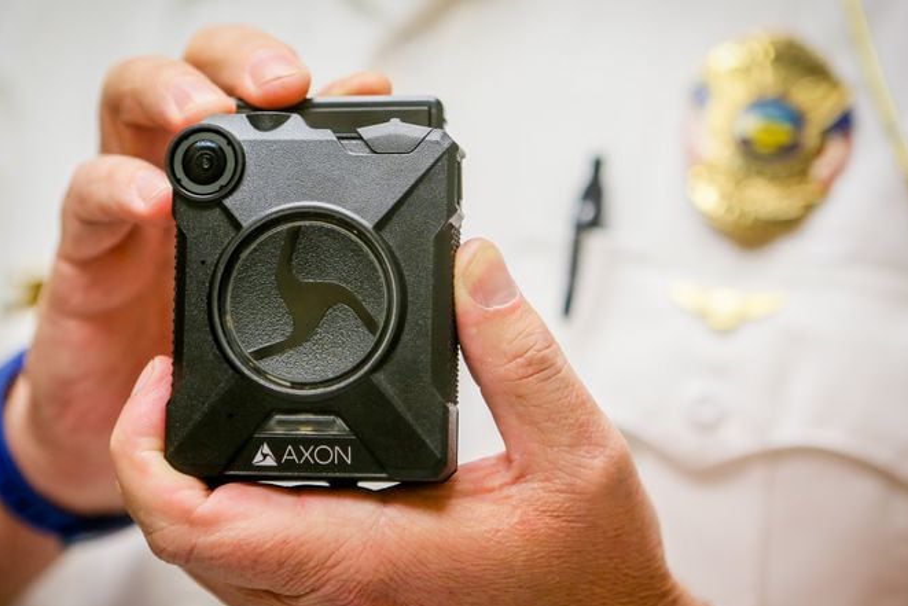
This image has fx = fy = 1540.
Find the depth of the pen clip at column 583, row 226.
about 480 mm
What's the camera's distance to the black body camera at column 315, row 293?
about 351 mm
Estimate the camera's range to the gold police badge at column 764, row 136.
about 461 mm
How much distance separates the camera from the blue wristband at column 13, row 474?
about 496 mm
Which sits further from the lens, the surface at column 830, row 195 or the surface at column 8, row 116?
the surface at column 8, row 116
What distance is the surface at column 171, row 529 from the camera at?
about 346 mm
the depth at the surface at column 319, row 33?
about 529 mm
